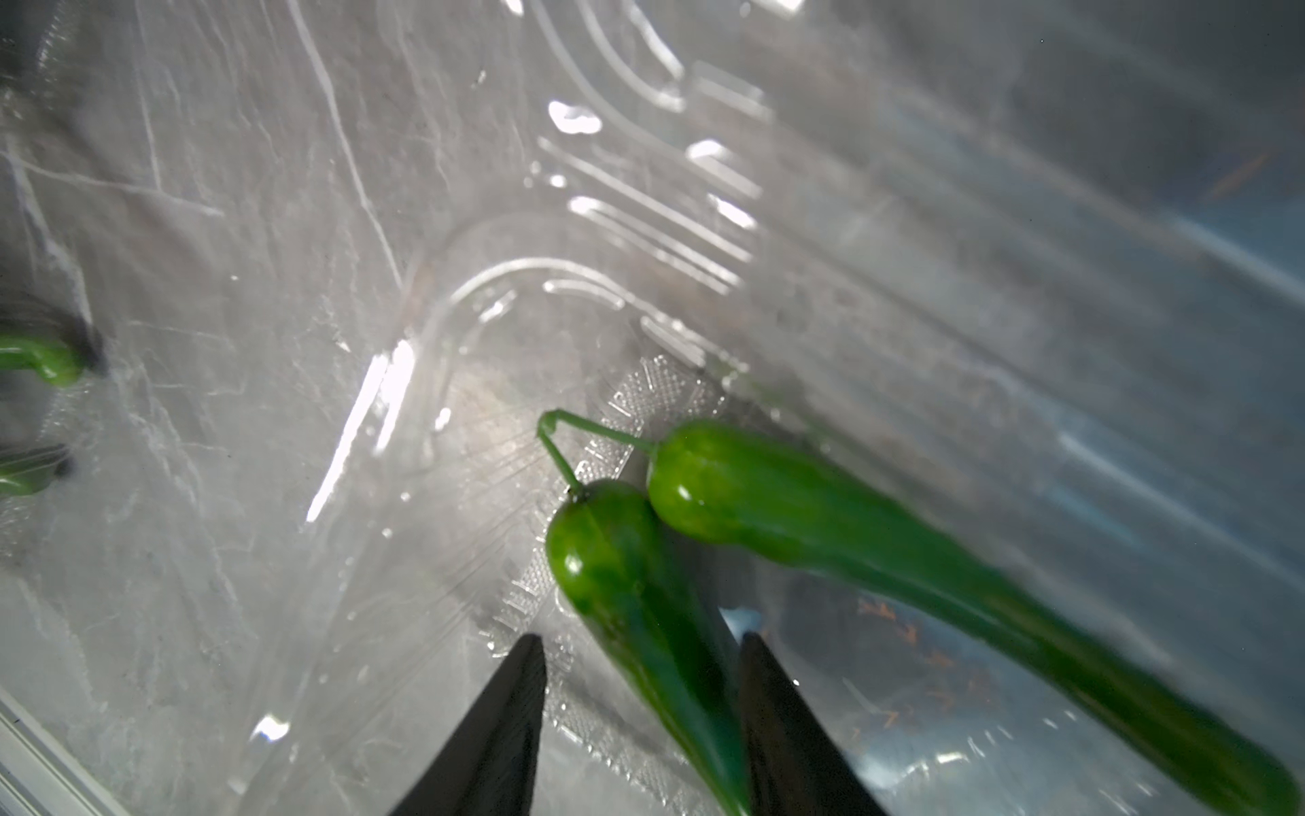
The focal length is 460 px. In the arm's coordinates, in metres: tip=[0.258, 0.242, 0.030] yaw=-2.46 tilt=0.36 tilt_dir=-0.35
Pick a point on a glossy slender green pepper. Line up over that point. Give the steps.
Glossy slender green pepper: at (609, 558)
Where the gripper would land: (641, 659)
Error right in the picture ≈ -0.005 m
Error up in the picture ≈ 0.022 m
Picture right, in the arm's axes = (cos(yaw), sin(yaw)) = (cos(-2.46), sin(-2.46)) = (-0.777, -0.630)
Picture up, in the arm's axes = (-sin(yaw), cos(yaw)) = (0.630, -0.777)
Move = error right × picture right + error up × picture up = -0.005 × (-0.777, -0.630) + 0.022 × (0.630, -0.777) = (0.018, -0.014) m
Target = tip + move = (0.258, 0.242) + (0.018, -0.014) = (0.276, 0.228) m
Distance to move = √(0.018² + (-0.014)²) = 0.023 m
Lined up before moving (within 0.02 m)? 0.023 ≥ 0.02, so no
